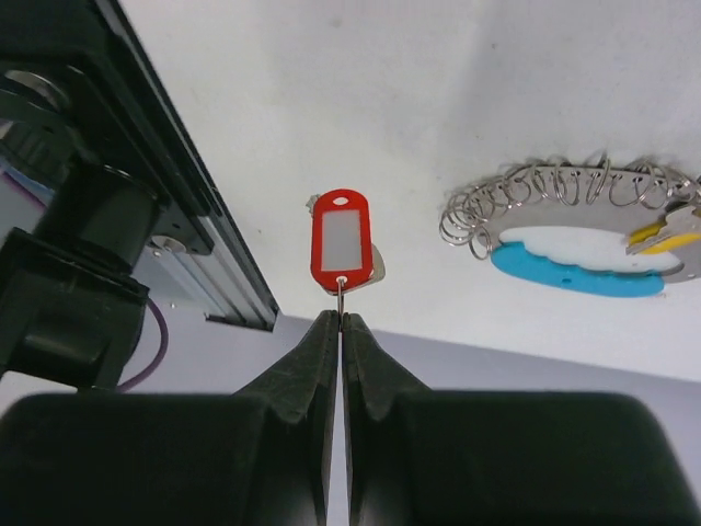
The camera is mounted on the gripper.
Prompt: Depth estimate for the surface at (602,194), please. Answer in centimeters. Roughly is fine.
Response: about 22 centimeters

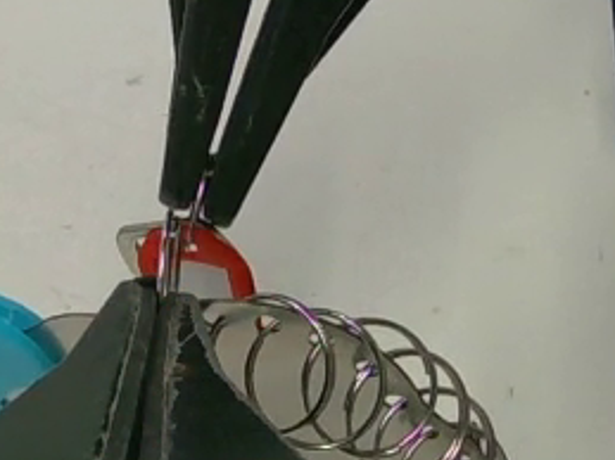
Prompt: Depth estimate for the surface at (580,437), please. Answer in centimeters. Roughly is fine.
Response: about 42 centimeters

